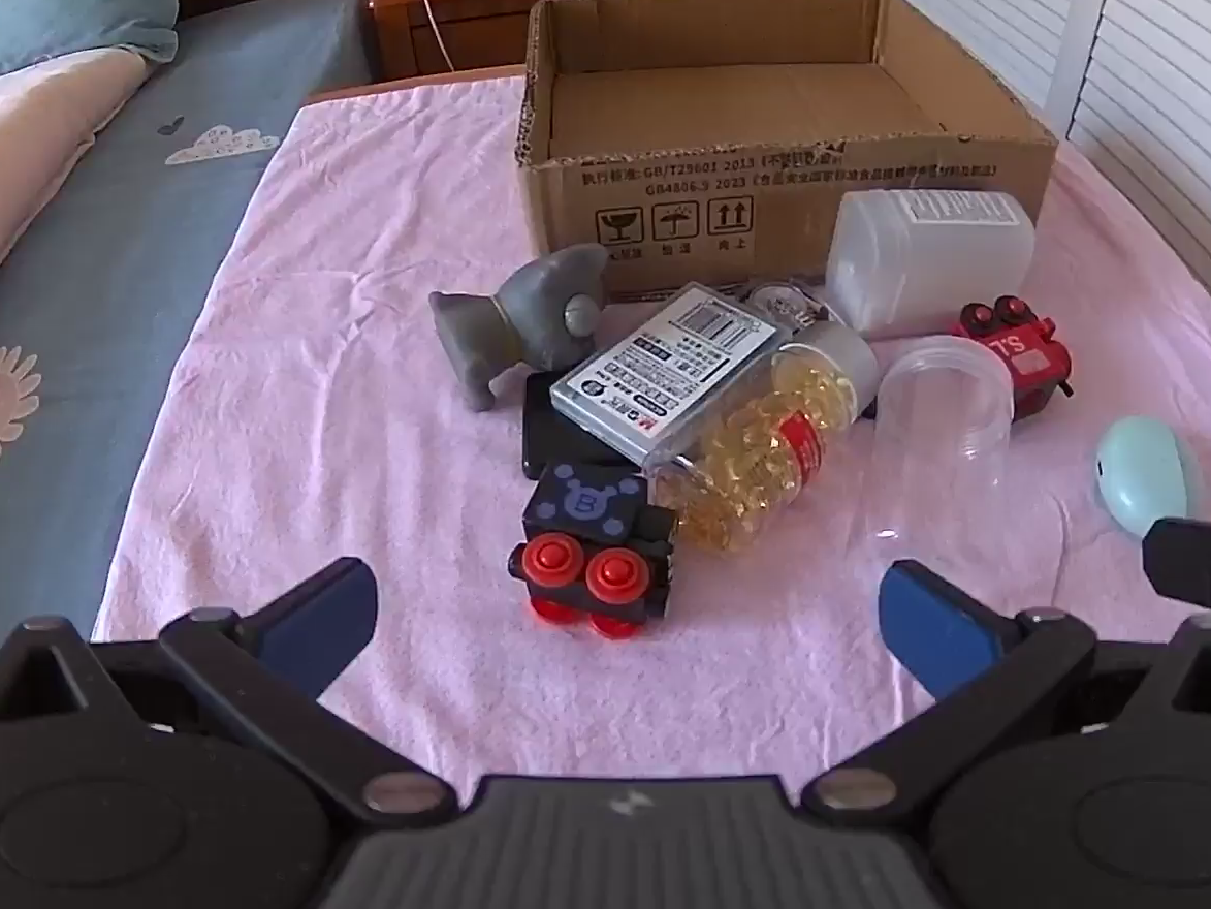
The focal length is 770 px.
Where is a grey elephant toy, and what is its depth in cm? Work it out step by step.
Location: (543, 311)
Edges: (447, 355), (603, 303)
Apparent size = sqrt((603 - 447)**2 + (355 - 303)**2) = 164 px
Actual size ~ 6.6 cm
Distance = focal length * actual size / apparent size = 770 * 6.6 / 164 = 31.0 cm
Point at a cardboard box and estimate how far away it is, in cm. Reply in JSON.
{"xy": [692, 162], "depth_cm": 30.9}
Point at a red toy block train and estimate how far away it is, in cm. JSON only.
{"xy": [1025, 339], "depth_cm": 29.7}
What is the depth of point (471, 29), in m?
0.972
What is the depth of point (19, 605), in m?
0.329
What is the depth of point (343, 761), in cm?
6.3
